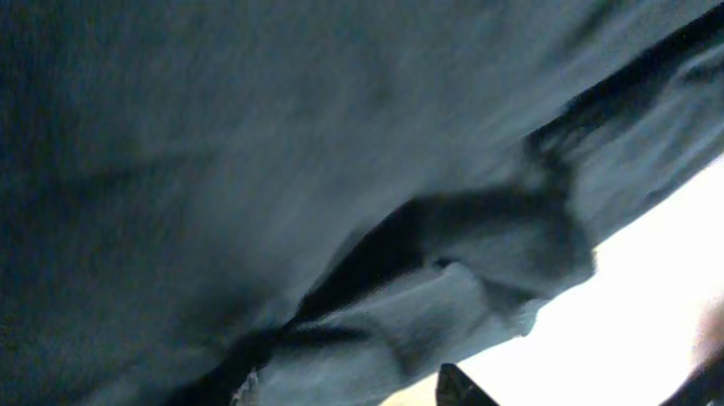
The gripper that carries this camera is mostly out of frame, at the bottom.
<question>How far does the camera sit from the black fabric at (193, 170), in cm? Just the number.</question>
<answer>9.1</answer>
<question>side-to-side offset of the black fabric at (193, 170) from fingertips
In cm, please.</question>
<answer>left 3.3</answer>
